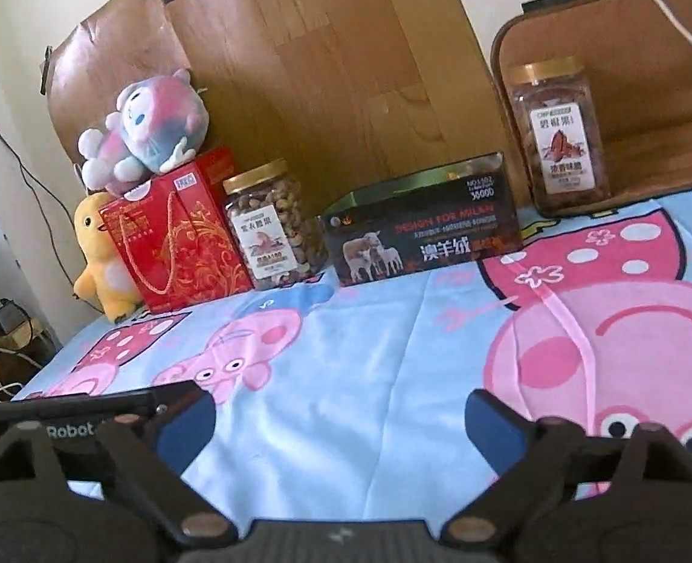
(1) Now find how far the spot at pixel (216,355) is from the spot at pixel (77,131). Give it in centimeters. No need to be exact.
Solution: 59
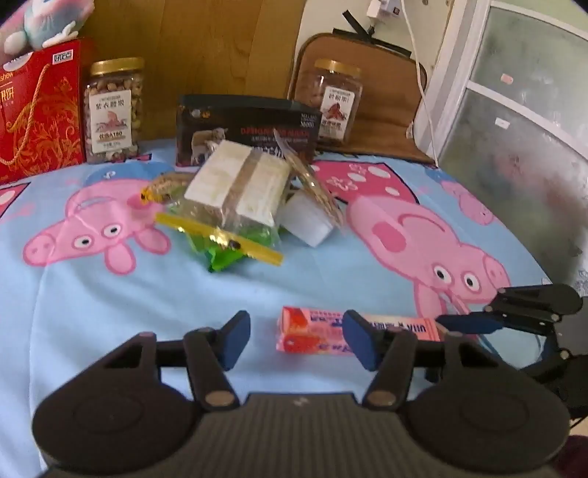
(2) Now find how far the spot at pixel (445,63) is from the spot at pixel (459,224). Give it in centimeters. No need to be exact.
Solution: 52
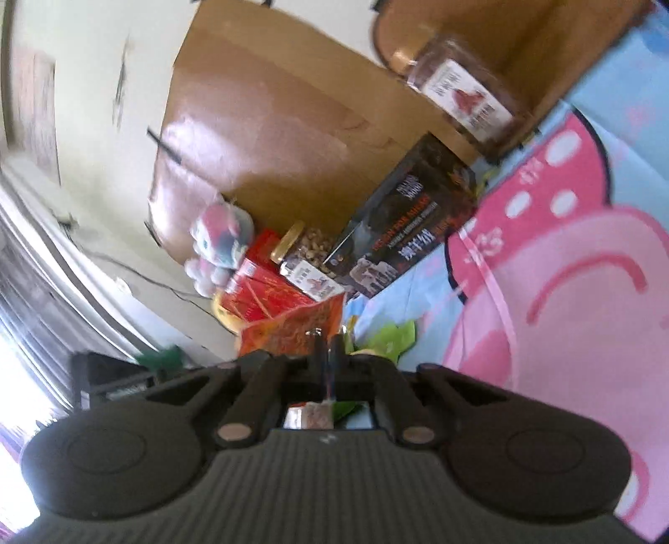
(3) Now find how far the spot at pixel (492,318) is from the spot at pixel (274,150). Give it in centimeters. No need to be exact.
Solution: 50
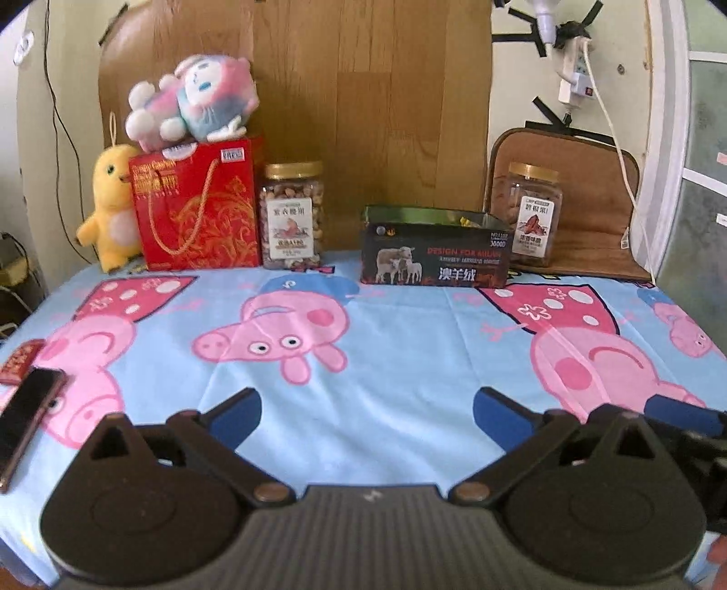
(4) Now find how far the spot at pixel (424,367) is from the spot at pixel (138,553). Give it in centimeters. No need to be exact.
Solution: 28
